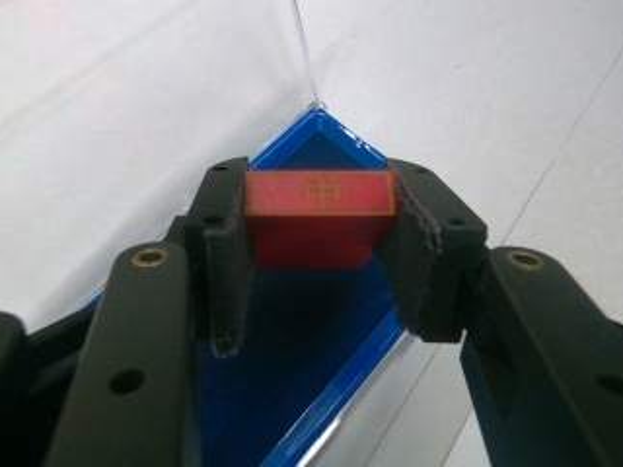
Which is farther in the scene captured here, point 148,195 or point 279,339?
point 148,195

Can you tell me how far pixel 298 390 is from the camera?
0.132m

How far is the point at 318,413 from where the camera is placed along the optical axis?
0.129 m

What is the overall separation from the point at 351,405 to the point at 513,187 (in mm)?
114

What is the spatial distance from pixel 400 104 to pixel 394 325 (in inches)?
4.24

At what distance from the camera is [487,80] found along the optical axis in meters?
0.210

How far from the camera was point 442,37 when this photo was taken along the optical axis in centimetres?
21.9

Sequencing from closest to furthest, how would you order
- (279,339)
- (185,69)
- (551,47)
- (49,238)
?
(279,339) → (49,238) → (185,69) → (551,47)

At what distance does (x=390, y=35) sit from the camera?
0.710 ft

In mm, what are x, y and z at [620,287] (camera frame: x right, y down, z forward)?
(120, 21, 171)

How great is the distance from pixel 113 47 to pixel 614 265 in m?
0.242

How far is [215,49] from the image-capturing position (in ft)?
0.671

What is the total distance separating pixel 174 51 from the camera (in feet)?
0.663

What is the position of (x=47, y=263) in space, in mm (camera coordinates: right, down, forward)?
(-101, 12, 156)

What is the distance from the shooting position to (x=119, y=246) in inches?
6.35

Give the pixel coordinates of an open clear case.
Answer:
(302,359)

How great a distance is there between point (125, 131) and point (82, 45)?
0.188 ft

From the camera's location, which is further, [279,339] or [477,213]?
[477,213]

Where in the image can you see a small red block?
(320, 213)
